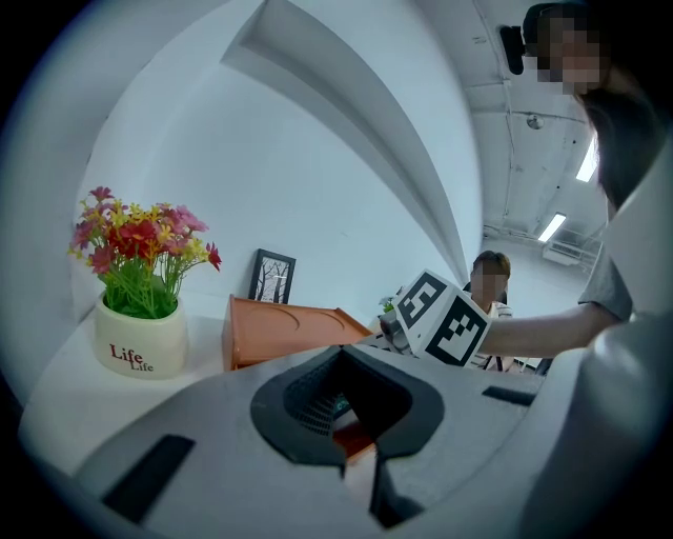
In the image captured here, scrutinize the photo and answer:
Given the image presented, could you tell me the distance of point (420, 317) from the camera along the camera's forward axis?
5.05 inches

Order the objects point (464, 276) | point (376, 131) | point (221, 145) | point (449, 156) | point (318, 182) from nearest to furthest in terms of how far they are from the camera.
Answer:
point (221, 145) < point (318, 182) < point (376, 131) < point (449, 156) < point (464, 276)

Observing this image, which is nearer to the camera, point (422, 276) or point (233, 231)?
point (422, 276)

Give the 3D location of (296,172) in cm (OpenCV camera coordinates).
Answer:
(-11.6, -27.0, 39.8)

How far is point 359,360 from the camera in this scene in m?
0.085

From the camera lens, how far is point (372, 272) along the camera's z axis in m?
0.737

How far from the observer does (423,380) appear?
0.060 metres

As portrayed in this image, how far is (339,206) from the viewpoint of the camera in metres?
0.523

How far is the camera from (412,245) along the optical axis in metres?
0.953

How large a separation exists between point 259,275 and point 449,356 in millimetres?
413

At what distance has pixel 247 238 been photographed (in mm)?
368

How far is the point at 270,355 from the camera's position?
16.1 cm

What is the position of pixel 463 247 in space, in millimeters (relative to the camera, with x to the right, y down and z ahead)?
(1302, -213, 1392)

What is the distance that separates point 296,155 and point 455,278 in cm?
299.0

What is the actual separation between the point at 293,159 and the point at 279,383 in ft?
1.601

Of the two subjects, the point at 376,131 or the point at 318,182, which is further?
the point at 376,131

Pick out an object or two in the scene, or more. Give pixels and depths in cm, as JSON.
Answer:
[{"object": "container", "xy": [289, 327], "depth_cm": 23.8}]

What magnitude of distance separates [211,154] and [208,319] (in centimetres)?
36.3
